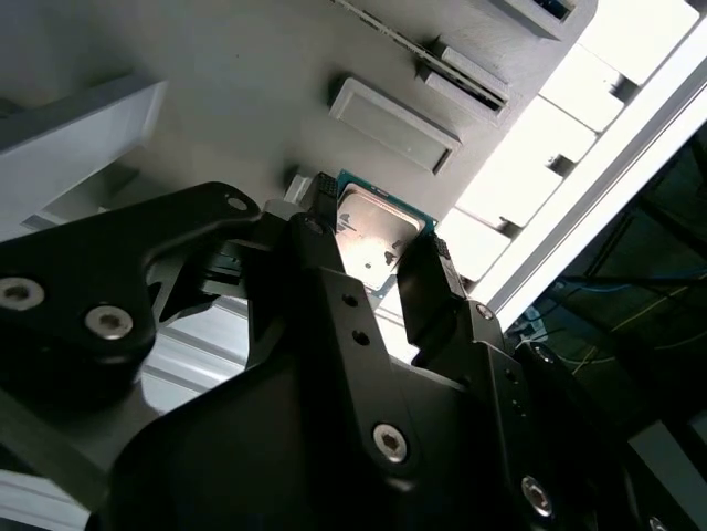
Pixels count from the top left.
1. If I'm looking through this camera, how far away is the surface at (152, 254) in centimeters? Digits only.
8.1
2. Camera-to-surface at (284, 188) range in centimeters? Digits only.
21.2
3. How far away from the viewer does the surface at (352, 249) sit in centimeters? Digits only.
15.4
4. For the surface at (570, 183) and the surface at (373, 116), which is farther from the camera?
surface at (570, 183)
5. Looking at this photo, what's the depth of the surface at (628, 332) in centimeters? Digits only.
131.1
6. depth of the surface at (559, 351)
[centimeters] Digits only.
135.1
